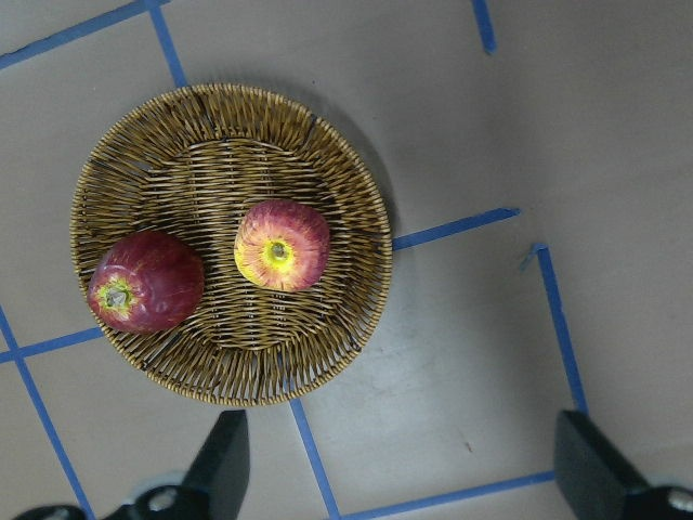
- Relative to the basket at [203, 152], is the camera's pointing error a rightward one? Format: JSON
- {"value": "yes"}
- If you kept only the pixel columns with index above width / 2, would the part of the basket at [203, 152] still be visible? Format: JSON
- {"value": "no"}
